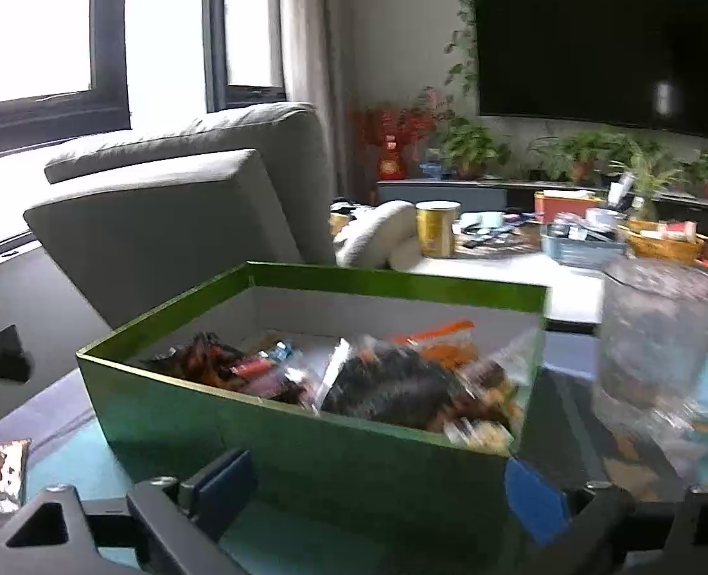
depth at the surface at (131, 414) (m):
0.265
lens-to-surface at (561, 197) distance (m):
1.159
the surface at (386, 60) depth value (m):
2.484
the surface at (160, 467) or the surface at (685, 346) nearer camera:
surface at (685, 346)
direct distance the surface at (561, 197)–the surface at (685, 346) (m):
1.039
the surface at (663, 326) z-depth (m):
0.225
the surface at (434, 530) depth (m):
0.189
